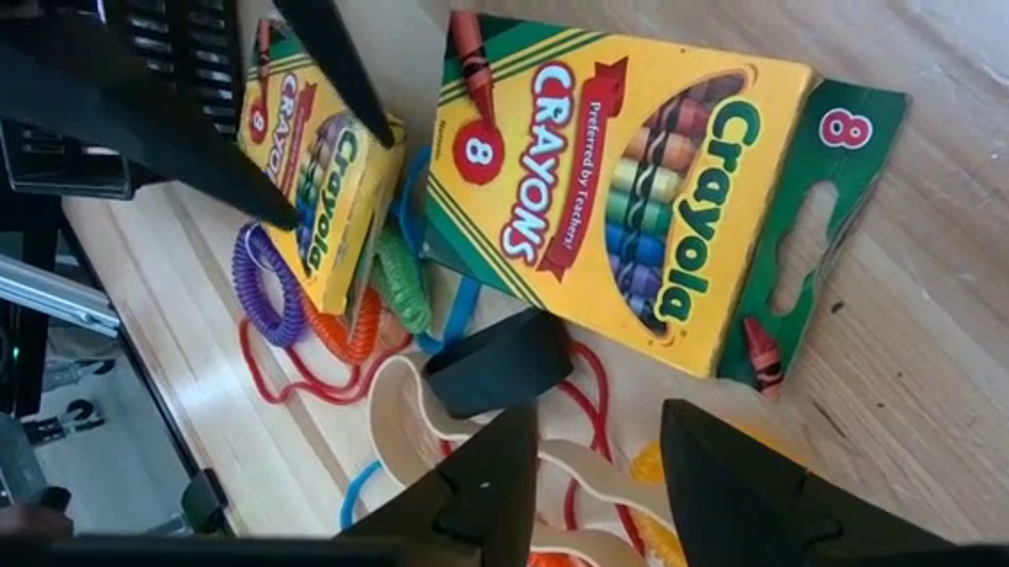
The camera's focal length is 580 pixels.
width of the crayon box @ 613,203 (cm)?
6.8

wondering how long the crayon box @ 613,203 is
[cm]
11.1

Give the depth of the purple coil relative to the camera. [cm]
25.7

